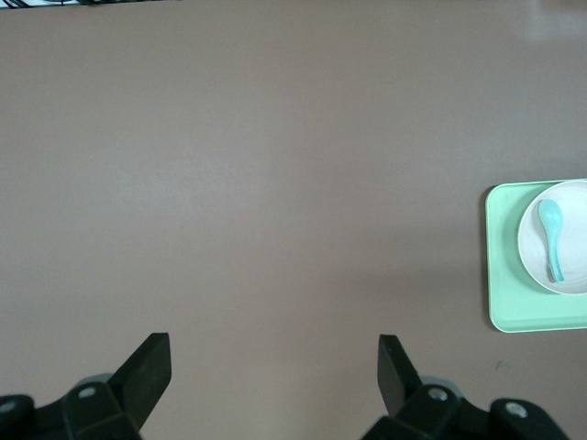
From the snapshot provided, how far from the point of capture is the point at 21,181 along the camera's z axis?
629 mm

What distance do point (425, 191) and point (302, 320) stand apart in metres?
0.317

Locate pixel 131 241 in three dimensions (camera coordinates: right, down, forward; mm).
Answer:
(-294, 31, 633)

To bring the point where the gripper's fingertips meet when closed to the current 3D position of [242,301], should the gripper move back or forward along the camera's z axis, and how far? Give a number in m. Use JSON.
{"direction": "forward", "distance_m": 0.472}

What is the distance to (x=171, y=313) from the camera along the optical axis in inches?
25.11

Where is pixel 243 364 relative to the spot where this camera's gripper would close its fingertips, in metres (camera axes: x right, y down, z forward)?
(-0.085, 0.192, 0.478)

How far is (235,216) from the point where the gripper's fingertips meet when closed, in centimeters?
48.1

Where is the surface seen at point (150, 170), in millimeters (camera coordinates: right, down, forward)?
(-257, -94, 627)

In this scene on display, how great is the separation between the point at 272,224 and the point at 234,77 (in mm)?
265

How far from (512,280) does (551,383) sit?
204 mm

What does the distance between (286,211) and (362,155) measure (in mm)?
166

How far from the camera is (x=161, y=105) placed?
2.039 feet

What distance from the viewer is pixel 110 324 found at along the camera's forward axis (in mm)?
640

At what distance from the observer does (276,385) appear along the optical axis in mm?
644

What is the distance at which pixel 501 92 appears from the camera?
618mm

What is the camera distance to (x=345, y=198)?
627 millimetres

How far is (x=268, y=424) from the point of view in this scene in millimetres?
647

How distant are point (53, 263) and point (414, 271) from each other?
0.648 m

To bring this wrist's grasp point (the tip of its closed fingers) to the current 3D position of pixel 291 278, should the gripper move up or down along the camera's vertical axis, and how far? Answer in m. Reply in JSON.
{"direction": "down", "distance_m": 0.034}

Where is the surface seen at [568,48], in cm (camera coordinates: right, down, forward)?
(47.2, -30.5, 61.3)

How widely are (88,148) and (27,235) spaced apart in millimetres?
193

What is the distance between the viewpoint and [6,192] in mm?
630
